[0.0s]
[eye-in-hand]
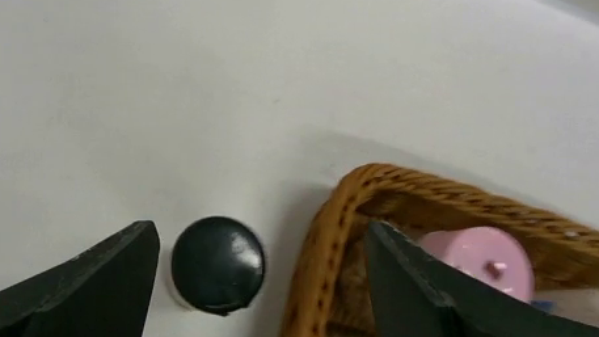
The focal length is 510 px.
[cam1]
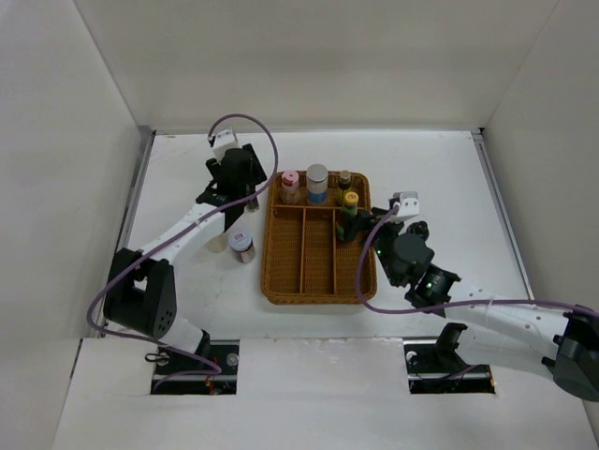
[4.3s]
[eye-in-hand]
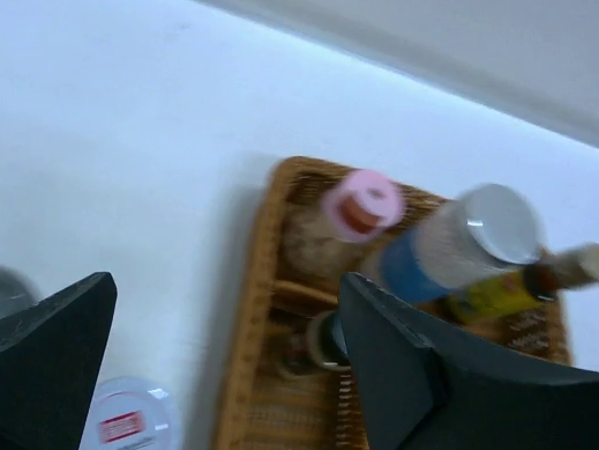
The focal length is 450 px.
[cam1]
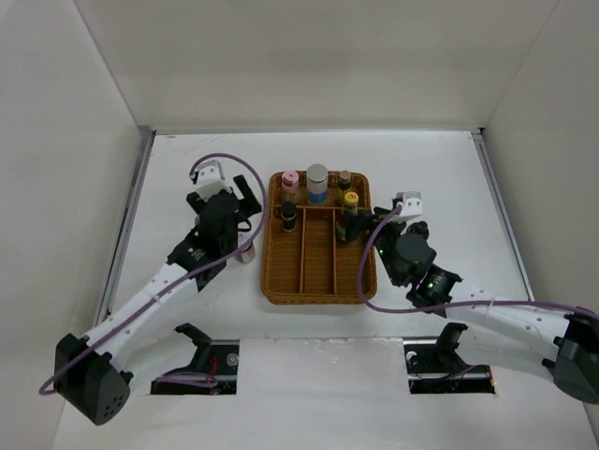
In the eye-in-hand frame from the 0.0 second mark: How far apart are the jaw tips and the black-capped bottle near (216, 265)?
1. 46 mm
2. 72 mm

2

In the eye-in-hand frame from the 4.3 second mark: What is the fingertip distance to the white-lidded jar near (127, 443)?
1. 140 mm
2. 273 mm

1

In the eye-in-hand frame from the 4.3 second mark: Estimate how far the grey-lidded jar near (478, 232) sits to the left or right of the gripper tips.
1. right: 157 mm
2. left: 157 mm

1

